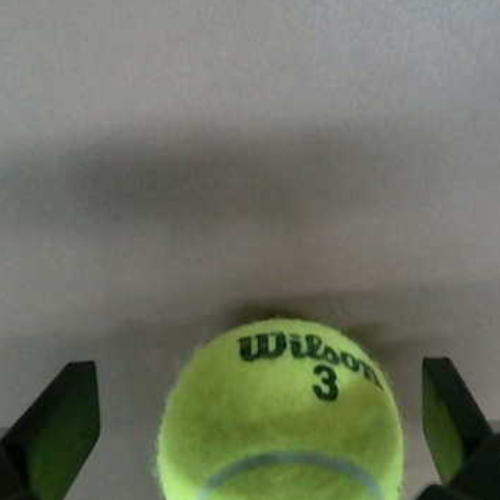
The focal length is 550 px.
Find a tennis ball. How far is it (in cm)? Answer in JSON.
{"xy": [284, 422], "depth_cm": 13.4}
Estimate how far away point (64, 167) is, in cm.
17.6
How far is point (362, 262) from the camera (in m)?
0.178
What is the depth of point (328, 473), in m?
0.132
